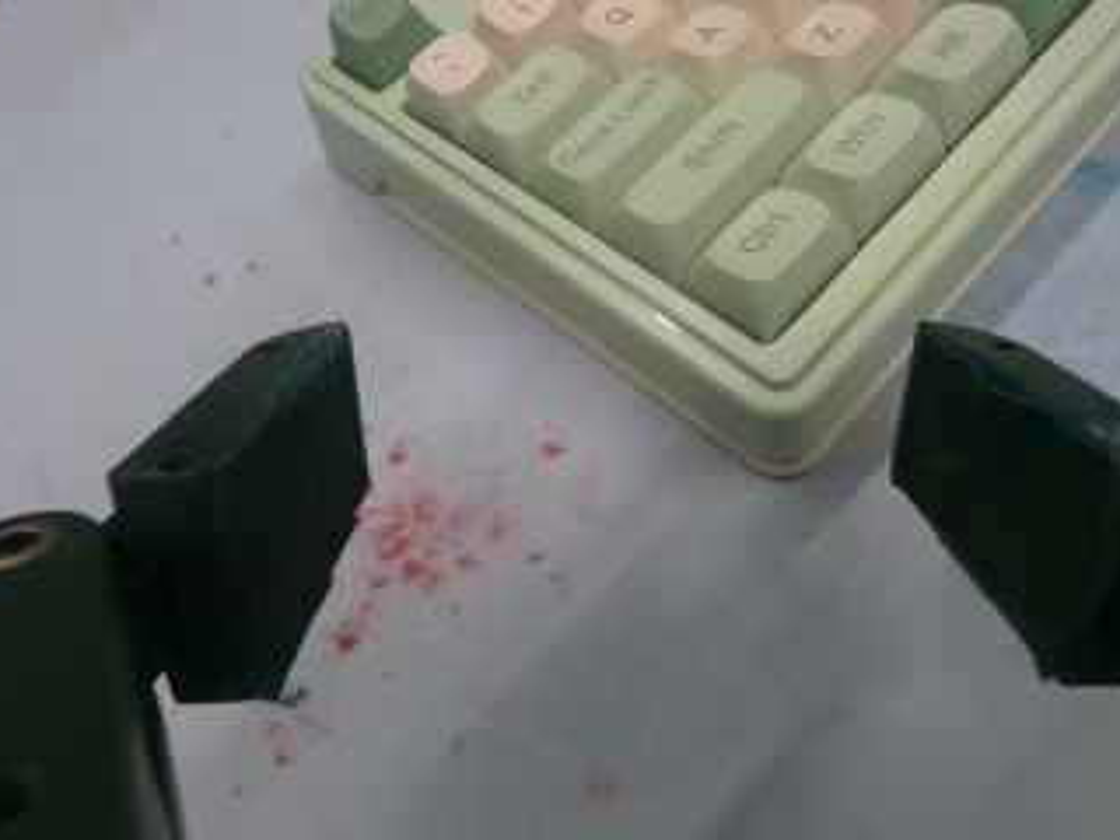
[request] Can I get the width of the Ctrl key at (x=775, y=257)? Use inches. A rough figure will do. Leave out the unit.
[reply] 1
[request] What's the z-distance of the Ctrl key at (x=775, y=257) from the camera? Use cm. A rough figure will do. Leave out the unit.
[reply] 11
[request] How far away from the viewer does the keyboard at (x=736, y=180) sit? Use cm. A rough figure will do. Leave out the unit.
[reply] 12
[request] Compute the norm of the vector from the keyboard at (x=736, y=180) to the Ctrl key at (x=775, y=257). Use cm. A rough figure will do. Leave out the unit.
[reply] 2
